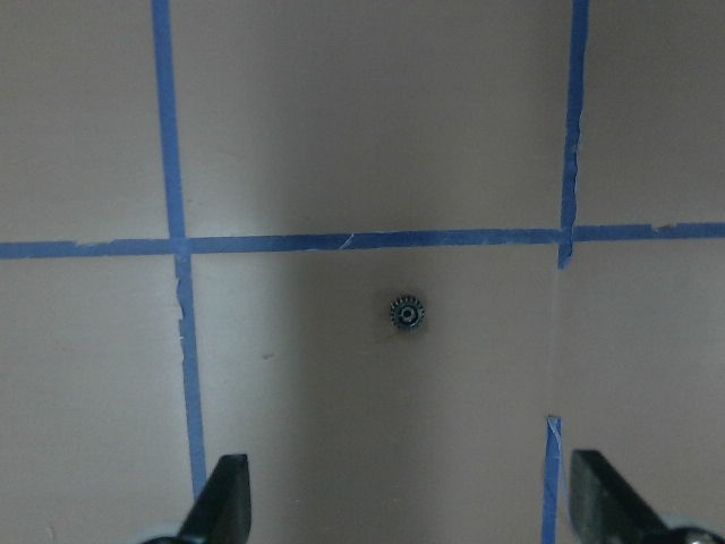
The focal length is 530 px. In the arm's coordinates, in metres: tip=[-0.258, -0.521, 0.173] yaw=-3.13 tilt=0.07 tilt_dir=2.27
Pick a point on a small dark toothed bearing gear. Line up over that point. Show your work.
Small dark toothed bearing gear: pixel (406, 308)
Spot straight below the gripper: (374, 317)
Offset right in the picture ≈ 0.019 m
Offset up in the picture ≈ 0.007 m
Picture right, in the arm's axes = (cos(yaw), sin(yaw)) = (cos(-3.13), sin(-3.13)) = (-1.000, -0.012)
Picture up, in the arm's axes = (-sin(yaw), cos(yaw)) = (0.012, -1.000)
Move = offset right * picture right + offset up * picture up = 0.019 * (-1.000, -0.012) + 0.007 * (0.012, -1.000) = (-0.019, -0.007) m
Target = tip + move = (-0.258, -0.521) + (-0.019, -0.007) = (-0.277, -0.528) m
Distance to move = sqrt((-0.019)^2 + (-0.007)^2) = 0.02025 m
Already lined up (within 0.02 m)? 0.02025 >= 0.02, so no
